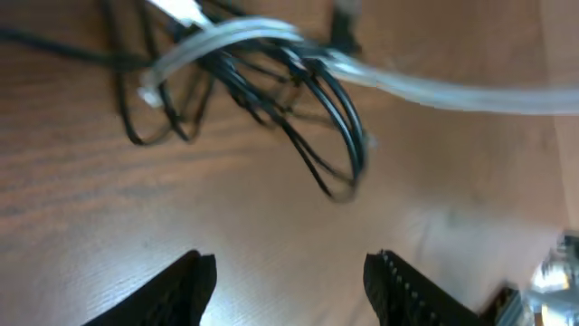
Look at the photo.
What depth does the camera see pixel (463,161) at? I need it in centimetres. 45.1
In terms of depth, which comes first from the camera: pixel (346,150) or pixel (276,169)? pixel (276,169)
If you measured straight from pixel (304,272) to pixel (276,169) with a ruler, what would you get? I need it in centimetres. 10.5
